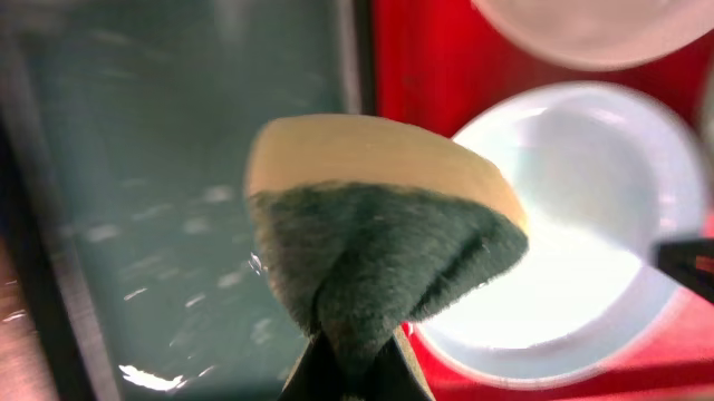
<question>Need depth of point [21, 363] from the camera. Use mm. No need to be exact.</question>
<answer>About 222 mm.</answer>
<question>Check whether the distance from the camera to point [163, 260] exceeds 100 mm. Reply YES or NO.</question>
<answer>YES.</answer>
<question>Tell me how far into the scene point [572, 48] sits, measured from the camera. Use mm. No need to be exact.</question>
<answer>About 195 mm.</answer>
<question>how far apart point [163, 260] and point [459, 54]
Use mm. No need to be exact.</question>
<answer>About 200 mm.</answer>
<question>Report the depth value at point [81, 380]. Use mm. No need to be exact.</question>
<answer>About 223 mm.</answer>
